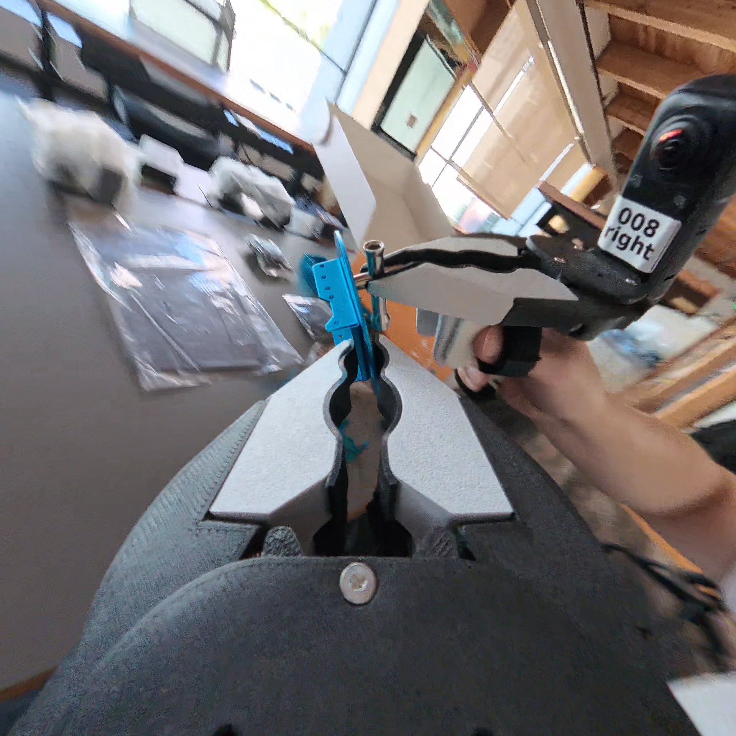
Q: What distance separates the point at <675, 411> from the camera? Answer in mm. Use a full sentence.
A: Measured from the camera, the point at <675, 411> is 2704 mm away.
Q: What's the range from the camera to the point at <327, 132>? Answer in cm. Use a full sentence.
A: The point at <327, 132> lies at roughly 61.0 cm from the camera.
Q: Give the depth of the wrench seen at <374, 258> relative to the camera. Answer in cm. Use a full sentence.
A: From the viewpoint of this photo, the wrench seen at <374, 258> is 13.5 cm away.
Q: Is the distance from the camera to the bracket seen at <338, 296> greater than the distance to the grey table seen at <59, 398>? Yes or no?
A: No
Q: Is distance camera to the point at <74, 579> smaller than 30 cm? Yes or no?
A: Yes
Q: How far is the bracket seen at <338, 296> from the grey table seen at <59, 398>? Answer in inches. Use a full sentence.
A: The 3D distance between the bracket seen at <338, 296> and the grey table seen at <59, 398> comes to 9.7 in.
